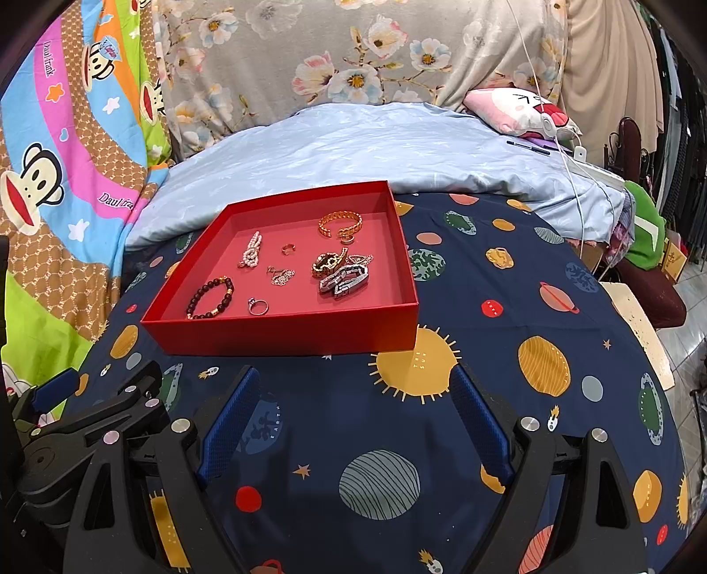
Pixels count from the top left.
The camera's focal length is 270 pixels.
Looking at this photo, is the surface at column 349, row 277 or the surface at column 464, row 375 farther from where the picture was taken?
The surface at column 349, row 277
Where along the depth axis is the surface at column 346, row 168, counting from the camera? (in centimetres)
44.4 cm
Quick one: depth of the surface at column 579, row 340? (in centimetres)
18.3 cm
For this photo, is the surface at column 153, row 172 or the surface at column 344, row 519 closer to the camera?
The surface at column 344, row 519
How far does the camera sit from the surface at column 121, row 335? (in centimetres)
25.6 cm
